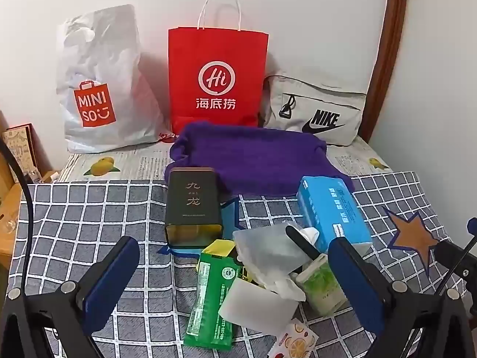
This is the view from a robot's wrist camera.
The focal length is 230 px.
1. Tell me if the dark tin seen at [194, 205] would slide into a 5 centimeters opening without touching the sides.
No.
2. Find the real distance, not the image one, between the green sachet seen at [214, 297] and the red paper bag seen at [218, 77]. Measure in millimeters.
approx 450 millimeters
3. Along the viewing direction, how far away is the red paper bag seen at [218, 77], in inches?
The depth is 19.4 inches.
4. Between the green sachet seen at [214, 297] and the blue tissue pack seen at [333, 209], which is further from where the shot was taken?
The blue tissue pack sits farther back.
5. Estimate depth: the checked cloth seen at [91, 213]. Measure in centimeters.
33.9 centimeters or so.
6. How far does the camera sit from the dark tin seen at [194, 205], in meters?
Somewhere near 0.313 meters.
